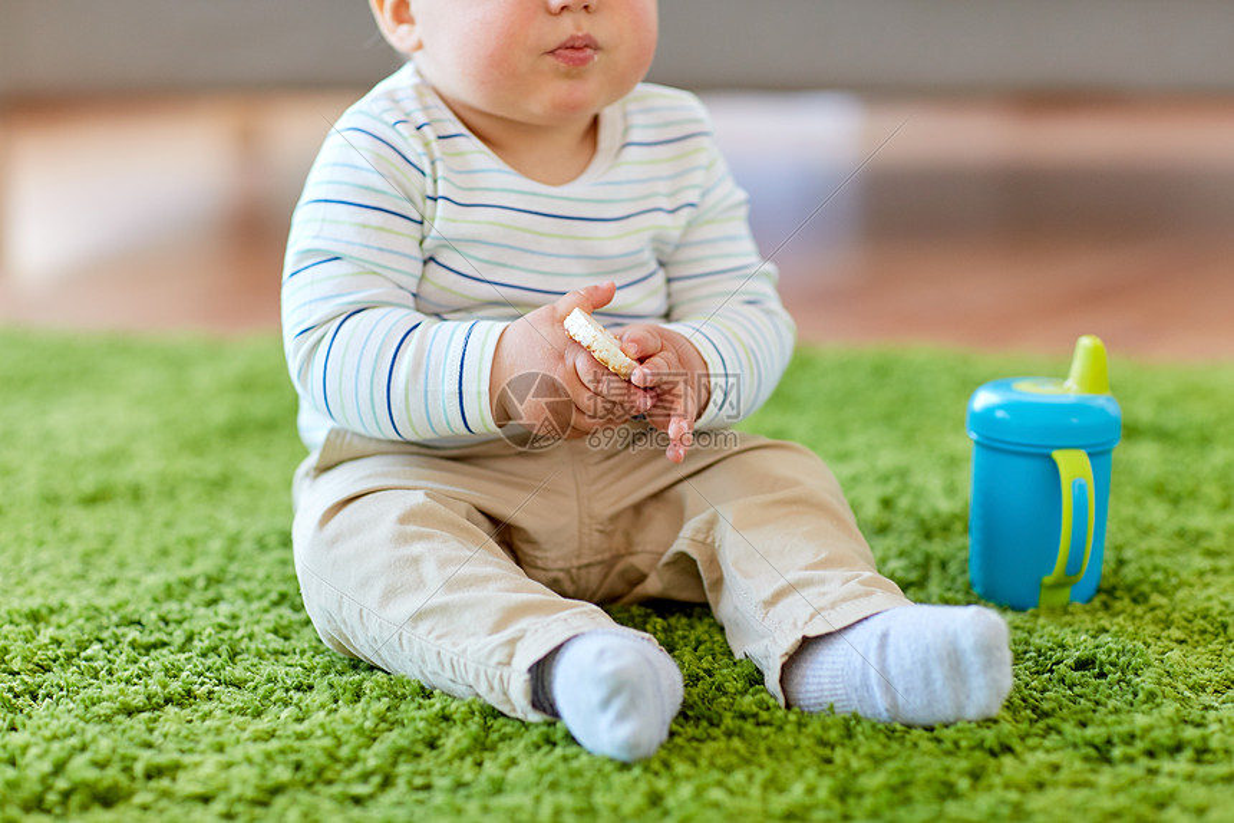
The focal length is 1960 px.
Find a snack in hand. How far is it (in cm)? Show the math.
Position in the image: (599, 342)
Edges: (568, 315), (630, 374)
Size in pixels = √((630 - 568)² + (374 - 315)²) = 86 px
Actual size ≈ 4.5 cm
Distance from the camera = focal length · actual size / size in pixels = 1960 · 4.5 / 86 = 102.6 cm
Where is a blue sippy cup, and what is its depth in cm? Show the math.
Position in the image: (1042, 484)
Edges: (1022, 608), (1082, 338)
Size in pixels = √((1082 - 1022)² + (608 - 338)²) = 277 px
Actual size ≈ 15.8 cm
Distance from the camera = focal length · actual size / size in pixels = 1960 · 15.8 / 277 = 111.8 cm
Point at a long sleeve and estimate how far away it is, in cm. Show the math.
Position in the image: (375, 300)
Edges: (340, 119), (403, 438)
Size in pixels = √((403 - 340)² + (438 - 119)²) = 325 px
Actual size ≈ 18.1 cm
Distance from the camera = focal length · actual size / size in pixels = 1960 · 18.1 / 325 = 109.2 cm
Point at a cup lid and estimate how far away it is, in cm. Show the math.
Position in the image: (1043, 414)
Edges: (969, 407), (1121, 422)
Size in pixels = √((1121 - 969)² + (422 - 407)²) = 153 px
Actual size ≈ 8.7 cm
Distance from the camera = focal length · actual size / size in pixels = 1960 · 8.7 / 153 = 111.5 cm
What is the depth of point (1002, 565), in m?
1.135
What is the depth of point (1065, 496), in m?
1.097
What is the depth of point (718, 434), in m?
1.157
